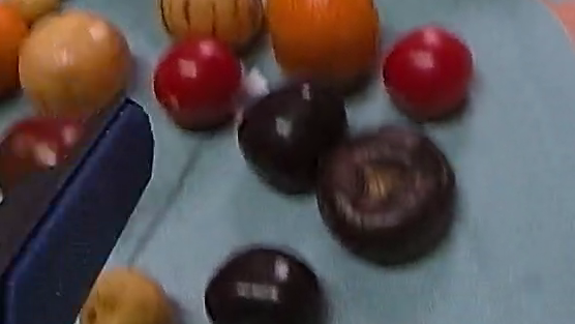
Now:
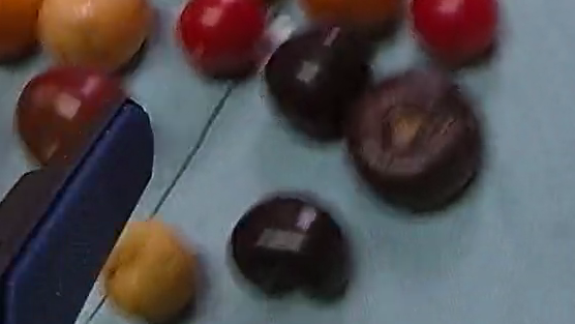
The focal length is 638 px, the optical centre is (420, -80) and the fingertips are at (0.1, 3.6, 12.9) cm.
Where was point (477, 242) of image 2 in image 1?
[450, 293]
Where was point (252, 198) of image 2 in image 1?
[228, 249]
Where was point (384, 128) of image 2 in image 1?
[358, 182]
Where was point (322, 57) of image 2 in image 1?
[297, 112]
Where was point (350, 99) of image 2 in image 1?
[325, 154]
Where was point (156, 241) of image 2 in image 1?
[134, 290]
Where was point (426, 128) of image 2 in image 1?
[400, 183]
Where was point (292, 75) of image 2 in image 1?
[268, 129]
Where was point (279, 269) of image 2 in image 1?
[255, 319]
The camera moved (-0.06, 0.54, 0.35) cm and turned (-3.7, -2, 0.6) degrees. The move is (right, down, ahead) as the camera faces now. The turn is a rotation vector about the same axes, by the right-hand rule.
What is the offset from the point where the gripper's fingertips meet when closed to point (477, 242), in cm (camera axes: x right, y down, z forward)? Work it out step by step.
In image 1: (450, 293)
Lens distortion: too large to triangulate
Depth ≈ 15.9 cm
Right of the camera ≈ 1.6 cm
Down from the camera ≈ 8.9 cm
Offset = (right, down, depth) - fingertips = (1.6, 8.9, 15.9) - (0.1, 3.6, 12.9) = (1.5, 5.3, 3.0) cm
Is that point where the fingertips would close? no
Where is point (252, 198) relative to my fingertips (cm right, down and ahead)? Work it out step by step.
In image 1: (228, 249)
Lens distortion: too large to triangulate
Depth ≈ 17.3 cm
Right of the camera ≈ -5.0 cm
Down from the camera ≈ 8.3 cm
Offset = (right, down, depth) - fingertips = (-5.0, 8.3, 17.3) - (0.1, 3.6, 12.9) = (-5.1, 4.7, 4.4) cm
Is that point where the fingertips would close? no
